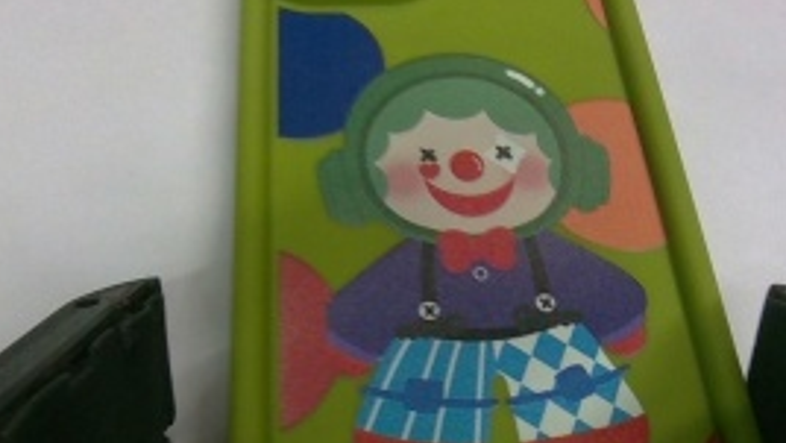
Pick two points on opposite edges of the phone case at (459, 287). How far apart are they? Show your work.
Actual span ≈ 7.4 cm
Opposite edges: (236, 287), (714, 287)
Span in pixels = 714 − 236 = 478 px
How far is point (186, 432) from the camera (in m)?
0.099
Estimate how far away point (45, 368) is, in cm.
6.6
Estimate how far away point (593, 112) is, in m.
0.113
